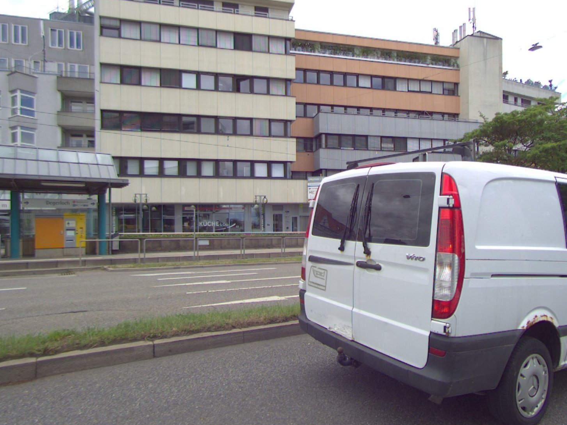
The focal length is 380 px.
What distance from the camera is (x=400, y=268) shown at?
2.33 metres

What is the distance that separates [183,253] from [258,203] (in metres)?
15.8

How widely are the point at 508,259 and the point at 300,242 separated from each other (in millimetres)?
1552

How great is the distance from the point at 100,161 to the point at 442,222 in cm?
2140

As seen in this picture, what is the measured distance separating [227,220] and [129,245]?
17.4 metres

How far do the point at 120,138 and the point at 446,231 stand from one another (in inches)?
1379

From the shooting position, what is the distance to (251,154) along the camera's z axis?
35.9 meters

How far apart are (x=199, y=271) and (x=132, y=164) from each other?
25207 mm

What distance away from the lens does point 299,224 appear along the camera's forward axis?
370 centimetres

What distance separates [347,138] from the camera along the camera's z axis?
142 ft

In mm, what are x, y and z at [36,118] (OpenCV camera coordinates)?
(-20644, -7587, 33001)

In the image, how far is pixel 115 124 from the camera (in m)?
33.8

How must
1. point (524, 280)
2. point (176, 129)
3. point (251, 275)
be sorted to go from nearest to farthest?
point (524, 280) < point (251, 275) < point (176, 129)

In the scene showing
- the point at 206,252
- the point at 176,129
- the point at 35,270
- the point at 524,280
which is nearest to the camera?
the point at 524,280

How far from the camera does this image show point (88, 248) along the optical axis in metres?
19.5

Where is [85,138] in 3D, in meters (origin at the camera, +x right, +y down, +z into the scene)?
(-17.71, -6.34, 35.20)

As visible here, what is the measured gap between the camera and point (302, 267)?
129 inches

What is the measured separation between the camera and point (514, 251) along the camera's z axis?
2619 millimetres

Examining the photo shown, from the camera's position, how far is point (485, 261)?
8.04 feet

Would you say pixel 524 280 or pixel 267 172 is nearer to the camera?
pixel 524 280

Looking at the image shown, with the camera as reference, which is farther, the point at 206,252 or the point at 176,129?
the point at 176,129

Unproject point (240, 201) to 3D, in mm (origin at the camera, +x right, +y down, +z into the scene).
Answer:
(-4237, -1014, 38001)

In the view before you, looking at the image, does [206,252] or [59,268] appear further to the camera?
[206,252]
